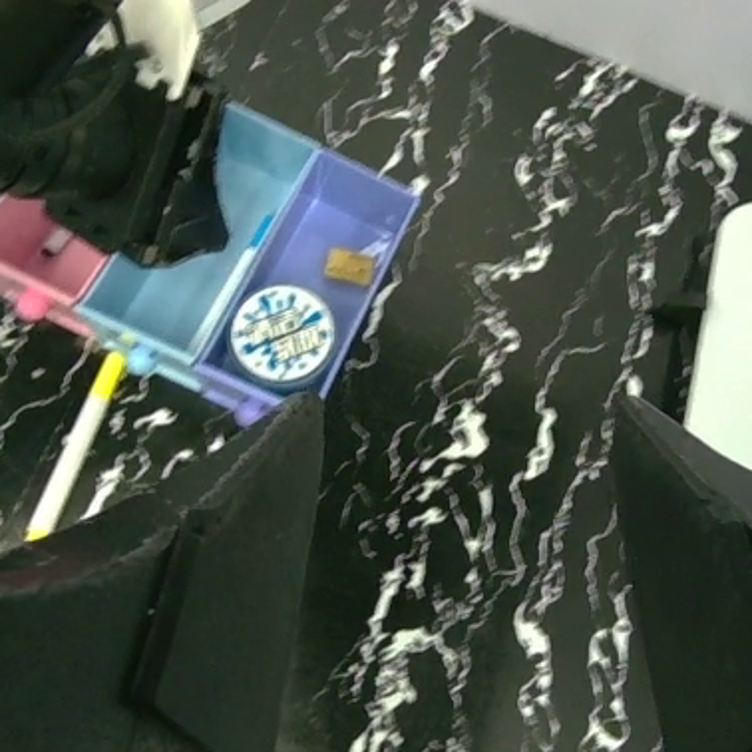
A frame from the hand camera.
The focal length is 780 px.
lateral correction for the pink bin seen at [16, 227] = left
